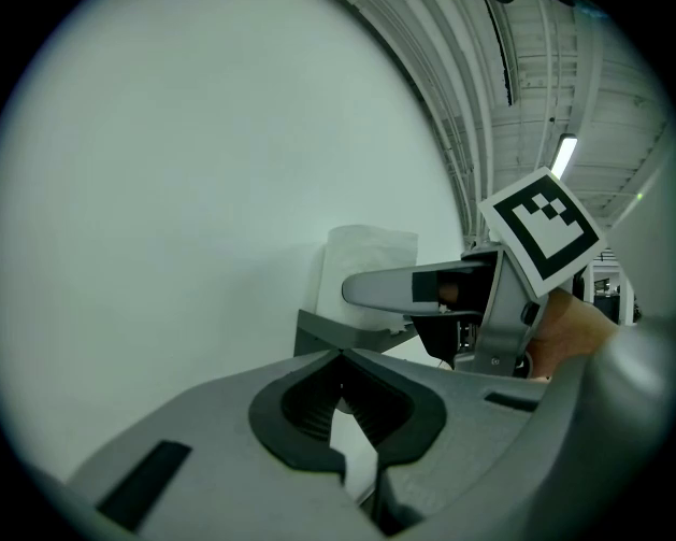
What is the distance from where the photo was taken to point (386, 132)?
0.350 meters

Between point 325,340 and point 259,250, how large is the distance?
106mm

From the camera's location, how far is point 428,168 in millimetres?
694

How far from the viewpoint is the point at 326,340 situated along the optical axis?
0.465ft

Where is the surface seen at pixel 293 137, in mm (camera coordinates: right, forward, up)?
(-55, 165, 167)

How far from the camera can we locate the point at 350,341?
123 mm

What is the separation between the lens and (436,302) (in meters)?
0.090

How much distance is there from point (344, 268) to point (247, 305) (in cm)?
9.7

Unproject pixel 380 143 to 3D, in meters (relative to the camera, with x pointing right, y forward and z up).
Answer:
(0.103, 0.324, 0.304)

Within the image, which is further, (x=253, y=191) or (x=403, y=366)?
(x=253, y=191)

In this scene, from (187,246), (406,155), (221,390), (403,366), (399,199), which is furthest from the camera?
(406,155)

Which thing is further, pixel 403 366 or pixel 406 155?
pixel 406 155

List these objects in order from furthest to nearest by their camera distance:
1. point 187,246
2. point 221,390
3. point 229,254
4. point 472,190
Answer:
point 472,190
point 229,254
point 187,246
point 221,390

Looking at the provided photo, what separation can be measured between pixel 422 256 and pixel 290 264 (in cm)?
49.1

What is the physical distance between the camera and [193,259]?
106 mm

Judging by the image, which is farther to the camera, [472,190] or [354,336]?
[472,190]

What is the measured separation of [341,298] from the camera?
0.142m

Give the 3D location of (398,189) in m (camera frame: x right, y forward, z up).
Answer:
(0.154, 0.377, 0.207)

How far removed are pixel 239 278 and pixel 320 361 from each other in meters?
0.103

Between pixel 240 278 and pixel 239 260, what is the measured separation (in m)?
0.016

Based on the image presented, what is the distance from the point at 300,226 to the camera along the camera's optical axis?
0.180m

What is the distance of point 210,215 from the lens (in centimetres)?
11.3

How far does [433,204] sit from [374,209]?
610mm
